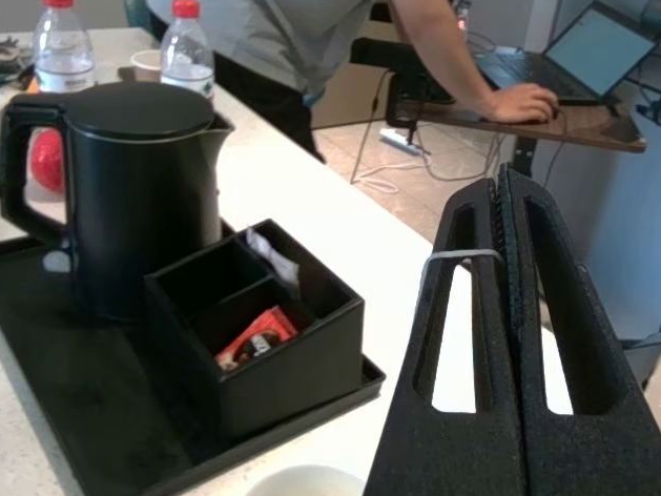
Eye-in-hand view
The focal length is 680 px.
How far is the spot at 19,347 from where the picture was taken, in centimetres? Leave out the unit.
62.7
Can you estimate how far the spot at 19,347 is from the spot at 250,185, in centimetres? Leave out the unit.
36.3
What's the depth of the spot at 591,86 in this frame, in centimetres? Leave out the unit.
144.8
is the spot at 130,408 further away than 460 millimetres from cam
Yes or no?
yes
